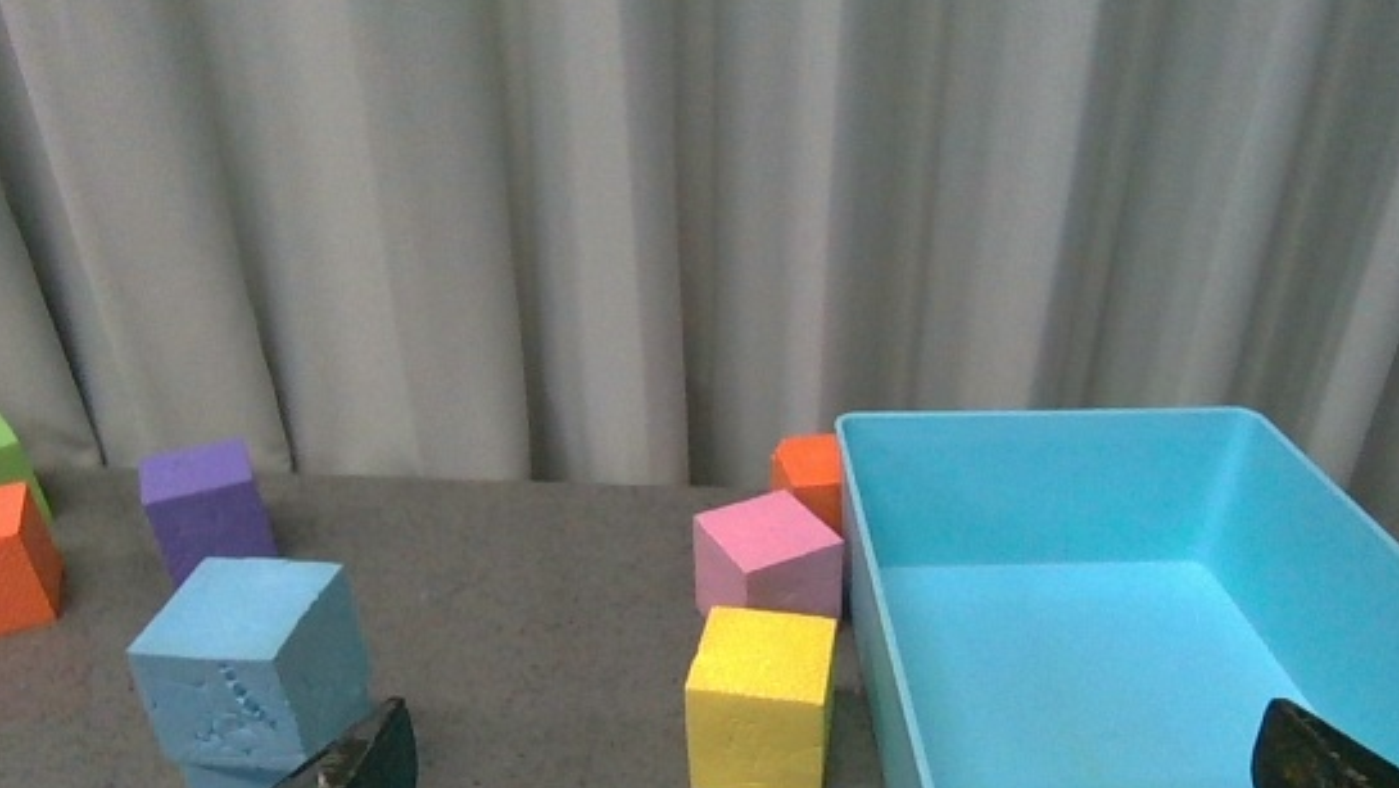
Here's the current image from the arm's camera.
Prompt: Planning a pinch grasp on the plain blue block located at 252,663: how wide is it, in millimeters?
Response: 94

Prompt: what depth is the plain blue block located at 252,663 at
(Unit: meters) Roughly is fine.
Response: 0.37

